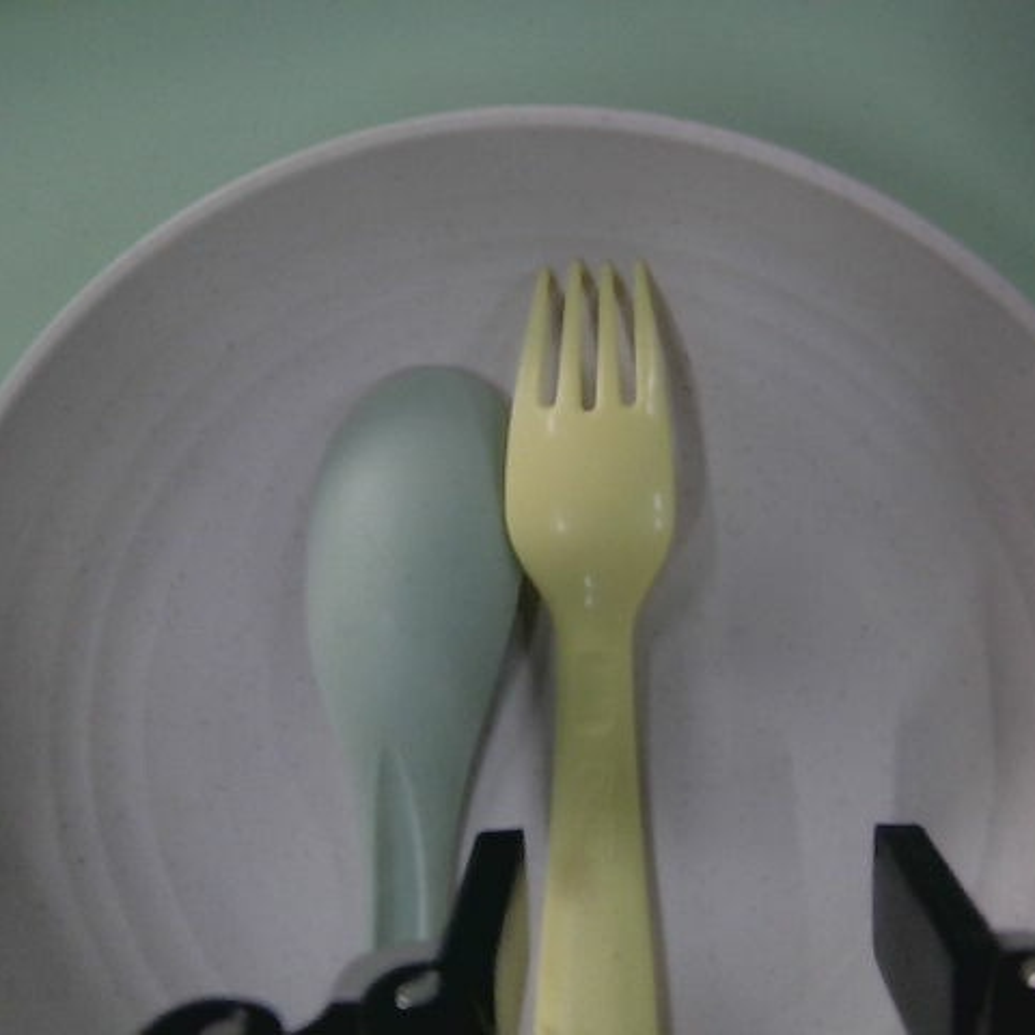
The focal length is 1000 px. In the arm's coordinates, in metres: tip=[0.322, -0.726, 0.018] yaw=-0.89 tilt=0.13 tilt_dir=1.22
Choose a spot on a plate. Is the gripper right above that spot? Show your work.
Plate: pixel (932, 613)
Spot straight below the gripper: (698, 865)
Offset right in the image ≈ 0.038 m
Offset up in the image ≈ 0.042 m
Image right, in the arm's axes = (cos(yaw), sin(yaw)) = (cos(-0.89), sin(-0.89)) = (0.629, -0.777)
Image up, in the arm's axes = (-sin(yaw), cos(yaw)) = (0.777, 0.629)
Move = offset right × image right + offset up × image up = 0.038 × (0.629, -0.777) + 0.042 × (0.777, 0.629) = (0.057, -0.003) m
Goal = tip + move = (0.322, -0.726) + (0.057, -0.003) = (0.379, -0.729) m
Distance to move = √(0.057² + (-0.003)²) = 0.057 m
Lined up (within 0.02 m)? 0.057 ≥ 0.02, so no
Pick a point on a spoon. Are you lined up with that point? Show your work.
Spoon: pixel (410, 559)
Spot straight below the gripper: (698, 865)
Offset right in the image ≈ -0.042 m
Offset up in the image ≈ 0.053 m
Image right, in the arm's axes = (cos(yaw), sin(yaw)) = (cos(-0.89), sin(-0.89)) = (0.629, -0.777)
Image up, in the arm's axes = (-sin(yaw), cos(yaw)) = (0.777, 0.629)
Move = offset right × image right + offset up × image up = -0.042 × (0.629, -0.777) + 0.053 × (0.777, 0.629) = (0.015, 0.066) m
Goal = tip + move = (0.322, -0.726) + (0.015, 0.066) = (0.337, -0.660) m
Distance to move = √(0.015² + 0.066²) = 0.068 m
Lined up (within 0.02 m)? 0.068 ≥ 0.02, so no
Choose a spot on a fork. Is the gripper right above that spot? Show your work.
Fork: pixel (587, 468)
Spot straight below the gripper: (698, 865)
Offset right in the image ≈ -0.015 m
Offset up in the image ≈ 0.066 m
Image right, in the arm's axes = (cos(yaw), sin(yaw)) = (cos(-0.89), sin(-0.89)) = (0.629, -0.777)
Image up, in the arm's axes = (-sin(yaw), cos(yaw)) = (0.777, 0.629)
Move = offset right × image right + offset up × image up = -0.015 × (0.629, -0.777) + 0.066 × (0.777, 0.629) = (0.042, 0.053) m
Goal = tip + move = (0.322, -0.726) + (0.042, 0.053) = (0.364, -0.673) m
Distance to move = √(0.042² + 0.053²) = 0.068 m
Lined up (within 0.02 m)? 0.068 ≥ 0.02, so no
